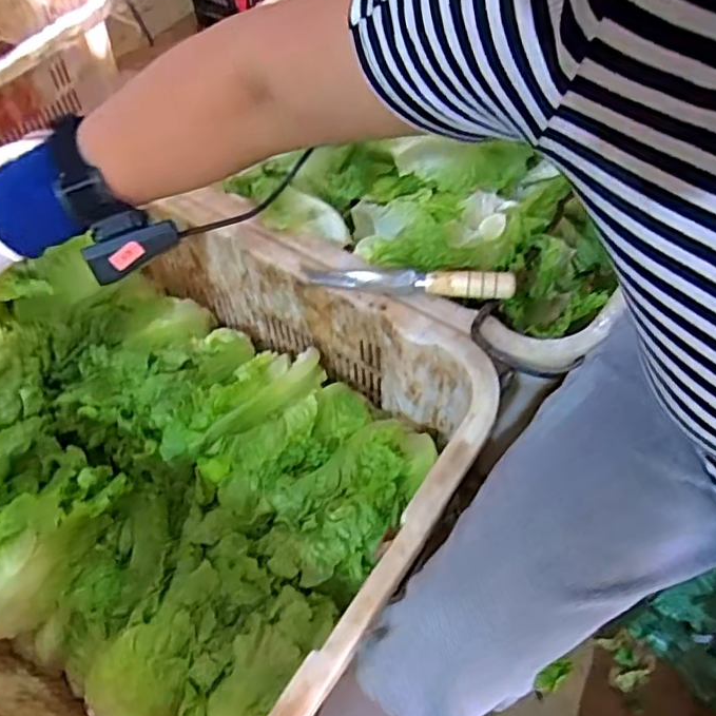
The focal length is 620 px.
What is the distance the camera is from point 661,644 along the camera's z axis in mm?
710

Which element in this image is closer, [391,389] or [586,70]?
[586,70]

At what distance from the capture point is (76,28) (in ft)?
3.094

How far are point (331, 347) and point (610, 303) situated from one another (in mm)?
293

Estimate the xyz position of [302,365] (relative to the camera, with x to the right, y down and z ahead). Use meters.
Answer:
(-0.062, 0.009, 0.690)

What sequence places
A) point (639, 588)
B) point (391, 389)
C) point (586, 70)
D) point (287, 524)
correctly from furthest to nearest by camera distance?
point (391, 389) > point (287, 524) > point (639, 588) > point (586, 70)

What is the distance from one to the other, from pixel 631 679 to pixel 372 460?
0.432 m

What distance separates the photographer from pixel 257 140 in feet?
1.377

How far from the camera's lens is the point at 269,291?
2.268 ft

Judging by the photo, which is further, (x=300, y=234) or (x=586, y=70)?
(x=300, y=234)

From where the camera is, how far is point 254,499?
24.37 inches

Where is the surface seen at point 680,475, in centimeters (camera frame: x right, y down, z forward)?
(22.9, 8.3, 43.7)

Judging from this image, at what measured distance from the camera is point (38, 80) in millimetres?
947

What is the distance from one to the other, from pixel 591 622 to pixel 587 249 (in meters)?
0.568

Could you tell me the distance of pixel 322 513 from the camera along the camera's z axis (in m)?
0.581

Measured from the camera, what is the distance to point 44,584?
606 millimetres

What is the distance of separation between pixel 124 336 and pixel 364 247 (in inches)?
11.93

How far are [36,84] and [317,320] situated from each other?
2.073 ft

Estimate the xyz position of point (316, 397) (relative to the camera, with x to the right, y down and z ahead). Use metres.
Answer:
(-0.044, 0.043, 0.675)

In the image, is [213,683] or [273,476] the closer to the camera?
[213,683]

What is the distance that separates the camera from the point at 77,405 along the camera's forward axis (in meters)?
0.676

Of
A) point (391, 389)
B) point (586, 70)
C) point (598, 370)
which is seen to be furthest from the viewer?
point (391, 389)

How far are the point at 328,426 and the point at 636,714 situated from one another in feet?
1.609
